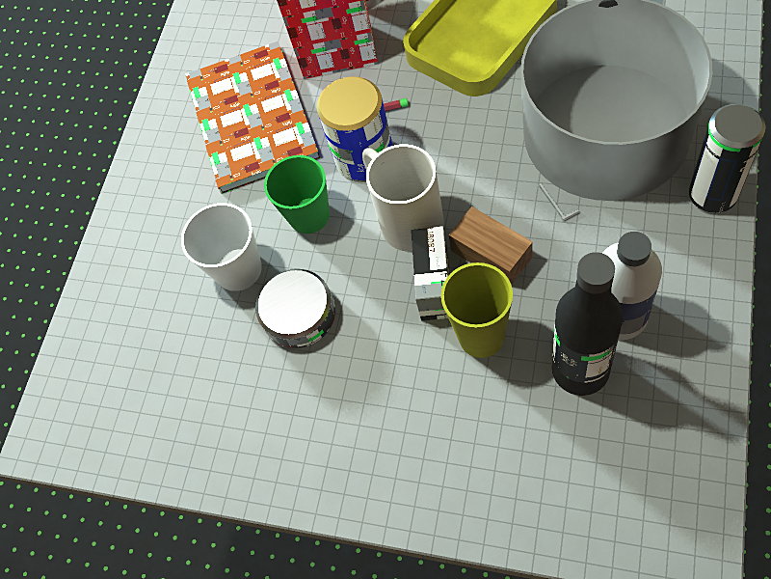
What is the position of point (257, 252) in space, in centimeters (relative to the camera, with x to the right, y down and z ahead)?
(-14.5, -4.2, 101.1)

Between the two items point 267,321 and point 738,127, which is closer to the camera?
point 738,127

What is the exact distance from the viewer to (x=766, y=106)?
6.576 feet

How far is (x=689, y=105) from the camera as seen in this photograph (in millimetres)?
1032

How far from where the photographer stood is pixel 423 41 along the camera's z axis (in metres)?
1.153

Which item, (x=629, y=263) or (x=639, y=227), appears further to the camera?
(x=639, y=227)

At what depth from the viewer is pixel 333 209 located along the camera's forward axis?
1064 millimetres

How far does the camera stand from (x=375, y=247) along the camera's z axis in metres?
1.034

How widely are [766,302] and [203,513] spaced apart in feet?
4.324

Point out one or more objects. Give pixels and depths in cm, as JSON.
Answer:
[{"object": "box", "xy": [430, 270], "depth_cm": 94.7}, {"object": "mug", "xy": [400, 183], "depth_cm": 102.5}]

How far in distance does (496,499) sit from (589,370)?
0.160 m

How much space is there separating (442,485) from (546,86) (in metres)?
0.505

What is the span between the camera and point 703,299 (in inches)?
37.39

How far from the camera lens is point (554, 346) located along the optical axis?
0.870m

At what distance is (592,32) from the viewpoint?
1044 millimetres

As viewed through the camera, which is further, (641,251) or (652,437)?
(652,437)

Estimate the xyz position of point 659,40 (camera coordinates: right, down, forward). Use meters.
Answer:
(0.315, -0.286, 1.023)

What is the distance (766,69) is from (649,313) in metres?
1.393
